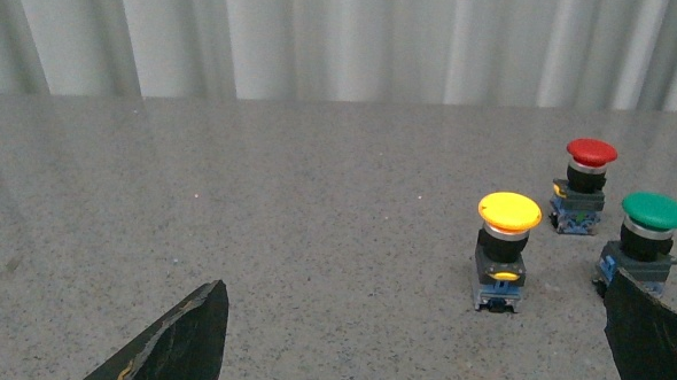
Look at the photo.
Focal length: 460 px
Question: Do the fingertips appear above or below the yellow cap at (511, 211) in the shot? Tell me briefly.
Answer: The fingertips appear below the yellow cap at (511, 211) in the shot.

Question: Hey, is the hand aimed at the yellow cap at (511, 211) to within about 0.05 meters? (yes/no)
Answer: No

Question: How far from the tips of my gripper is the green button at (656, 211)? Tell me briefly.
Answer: About 0.245 meters straight-line.

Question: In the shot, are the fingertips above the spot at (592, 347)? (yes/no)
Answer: Yes.

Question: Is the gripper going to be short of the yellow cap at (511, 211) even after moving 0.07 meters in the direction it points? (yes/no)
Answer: Yes

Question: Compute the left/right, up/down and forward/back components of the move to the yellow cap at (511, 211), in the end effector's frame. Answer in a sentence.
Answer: The gripper should go 0.080 meters right, 0.080 meters down and 0.161 meters forward.

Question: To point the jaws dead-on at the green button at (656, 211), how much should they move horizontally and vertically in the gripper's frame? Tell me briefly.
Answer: The gripper should go 0.170 meters right and 0.079 meters down.

